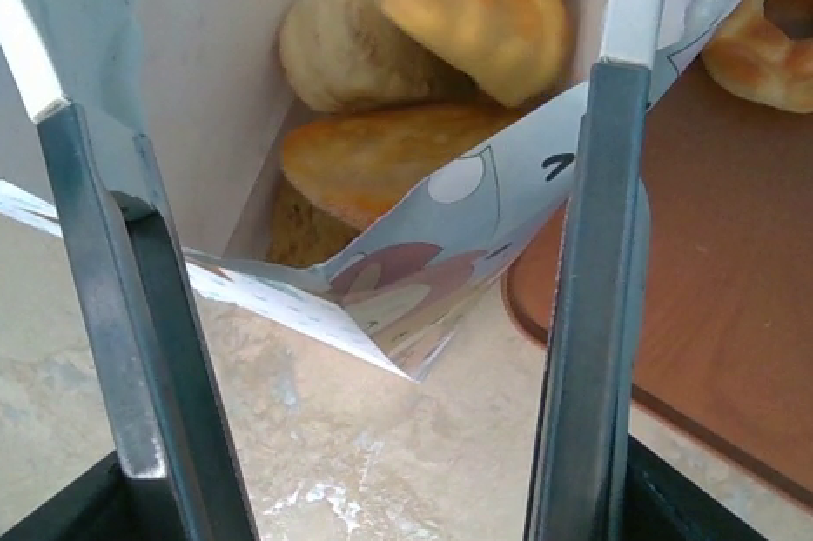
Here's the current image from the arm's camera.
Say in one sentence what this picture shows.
A gripper's two metal fingers reach over a printed paper or card container with bread-like items inside, next to a brown board on a beige stone-look surface.

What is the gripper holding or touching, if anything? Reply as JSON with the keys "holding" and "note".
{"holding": null, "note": "Nothing is held between the fingers; it is unclear whether they touch the container."}

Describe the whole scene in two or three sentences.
An open container with a cartoon-like print holds several golden and pale bread-like pieces. To its right is a brown board with a ring-shaped baked item near the top corner, and both are on a beige, marbled surface. Two grey metal gripper fingers extend up from the bottom of the view.

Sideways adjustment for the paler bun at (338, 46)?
Left by 0.017 m.

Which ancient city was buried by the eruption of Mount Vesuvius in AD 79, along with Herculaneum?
Pompeii

